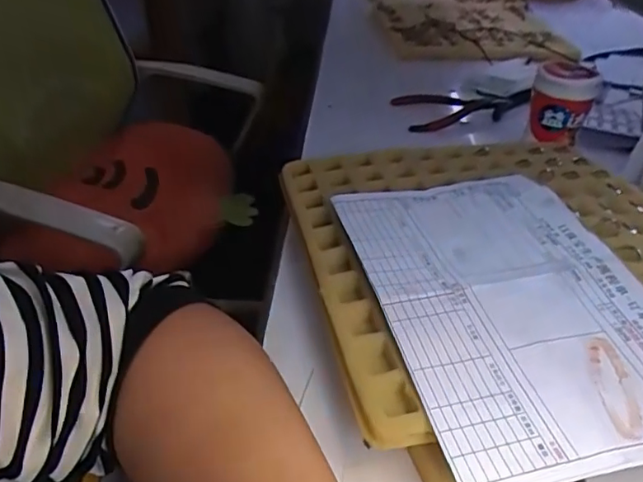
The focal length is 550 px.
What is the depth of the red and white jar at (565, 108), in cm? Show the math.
Edge pixels: (565, 61), (565, 144)
Real size: about 7.4 cm
Apparent size = 144 - 61 = 83 px
Distance = focal length * real size / apparent size = 550 * 7.4 / 83 = 49.0 cm
